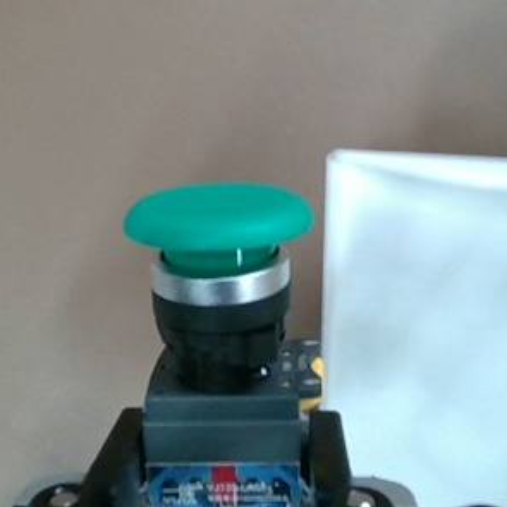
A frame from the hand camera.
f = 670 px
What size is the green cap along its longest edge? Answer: 1.5 inches
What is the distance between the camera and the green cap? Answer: 5.2 inches
